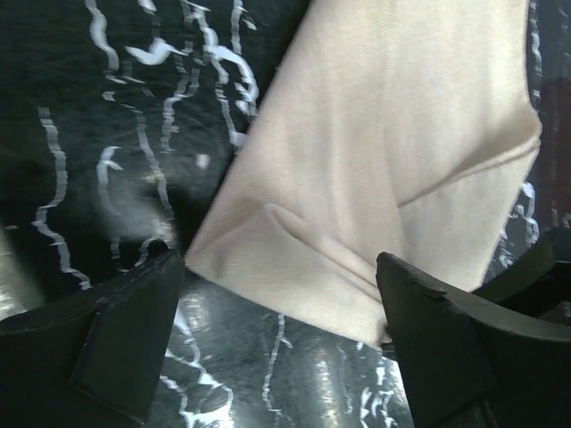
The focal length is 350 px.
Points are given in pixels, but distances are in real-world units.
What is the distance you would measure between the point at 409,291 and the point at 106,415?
9.4cm

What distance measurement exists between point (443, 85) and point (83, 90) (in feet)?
0.71

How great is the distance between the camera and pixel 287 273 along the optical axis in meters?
0.19

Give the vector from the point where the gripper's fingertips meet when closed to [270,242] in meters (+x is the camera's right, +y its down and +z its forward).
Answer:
(-0.006, -0.006, 0.031)

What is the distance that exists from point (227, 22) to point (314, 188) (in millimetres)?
90

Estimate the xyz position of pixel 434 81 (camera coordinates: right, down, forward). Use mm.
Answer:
(98, -90, 230)

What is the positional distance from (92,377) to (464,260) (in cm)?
25.9

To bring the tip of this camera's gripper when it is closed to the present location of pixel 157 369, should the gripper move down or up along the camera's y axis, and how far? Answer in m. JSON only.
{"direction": "down", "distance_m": 0.033}

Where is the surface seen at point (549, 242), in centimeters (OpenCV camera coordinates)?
(11.9, 1.2, 15.6)

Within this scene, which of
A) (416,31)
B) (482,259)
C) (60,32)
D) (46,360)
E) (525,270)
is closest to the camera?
(46,360)

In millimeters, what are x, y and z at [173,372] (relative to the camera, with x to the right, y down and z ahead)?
(-54, 74, 164)

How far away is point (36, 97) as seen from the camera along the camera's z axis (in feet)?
0.41

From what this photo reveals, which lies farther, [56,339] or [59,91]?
[59,91]

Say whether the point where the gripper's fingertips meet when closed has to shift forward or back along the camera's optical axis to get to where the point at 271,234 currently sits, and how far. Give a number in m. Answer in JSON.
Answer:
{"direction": "forward", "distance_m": 0.030}

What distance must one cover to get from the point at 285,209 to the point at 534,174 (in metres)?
0.28

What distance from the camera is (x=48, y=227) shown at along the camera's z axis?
13.1cm

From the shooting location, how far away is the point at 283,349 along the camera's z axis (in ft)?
0.64

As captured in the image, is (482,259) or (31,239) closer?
(31,239)

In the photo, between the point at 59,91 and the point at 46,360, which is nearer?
the point at 46,360

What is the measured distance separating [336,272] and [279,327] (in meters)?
0.04

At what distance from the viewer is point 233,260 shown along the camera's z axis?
0.17 metres

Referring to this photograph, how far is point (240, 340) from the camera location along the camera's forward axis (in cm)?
18.1

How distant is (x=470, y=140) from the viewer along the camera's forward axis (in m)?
0.26

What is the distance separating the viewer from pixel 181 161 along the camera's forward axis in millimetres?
154

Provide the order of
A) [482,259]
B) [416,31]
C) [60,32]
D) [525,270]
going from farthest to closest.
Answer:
[482,259]
[416,31]
[525,270]
[60,32]

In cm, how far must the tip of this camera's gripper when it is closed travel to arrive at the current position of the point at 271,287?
3.8

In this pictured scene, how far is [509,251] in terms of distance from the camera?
321 mm
